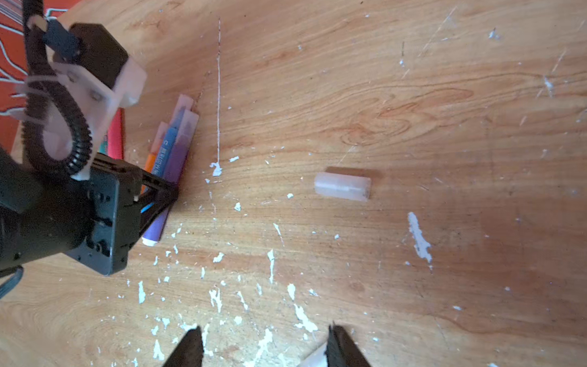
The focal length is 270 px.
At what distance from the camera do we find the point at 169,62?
0.326m

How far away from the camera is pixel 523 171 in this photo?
0.161 meters

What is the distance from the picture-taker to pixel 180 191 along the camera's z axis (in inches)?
10.52

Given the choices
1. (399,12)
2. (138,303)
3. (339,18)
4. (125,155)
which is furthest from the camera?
(125,155)

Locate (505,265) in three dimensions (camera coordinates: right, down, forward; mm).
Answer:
(110, 41, 154)

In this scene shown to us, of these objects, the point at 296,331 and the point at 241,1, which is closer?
the point at 296,331

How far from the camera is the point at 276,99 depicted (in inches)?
9.58

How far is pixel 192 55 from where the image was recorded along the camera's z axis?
0.311 meters

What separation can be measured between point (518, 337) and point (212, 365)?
7.73 inches

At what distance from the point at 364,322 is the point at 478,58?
17.1cm

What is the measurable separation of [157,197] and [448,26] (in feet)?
0.853

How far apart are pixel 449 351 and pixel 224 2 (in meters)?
0.358

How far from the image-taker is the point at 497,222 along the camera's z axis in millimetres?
160

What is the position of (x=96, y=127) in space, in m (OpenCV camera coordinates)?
(-0.130, -0.035, 0.166)

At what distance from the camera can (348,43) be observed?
0.226 m

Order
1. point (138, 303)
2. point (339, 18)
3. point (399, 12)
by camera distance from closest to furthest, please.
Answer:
point (399, 12) < point (339, 18) < point (138, 303)

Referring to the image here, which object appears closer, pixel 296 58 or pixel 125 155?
pixel 296 58

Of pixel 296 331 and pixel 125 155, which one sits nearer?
pixel 296 331

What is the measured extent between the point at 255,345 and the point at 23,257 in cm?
15.6

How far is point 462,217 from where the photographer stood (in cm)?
16.7

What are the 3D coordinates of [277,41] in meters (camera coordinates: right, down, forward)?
(-0.017, -0.126, 0.259)

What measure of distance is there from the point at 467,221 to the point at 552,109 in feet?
0.232

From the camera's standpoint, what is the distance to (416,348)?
0.526 feet
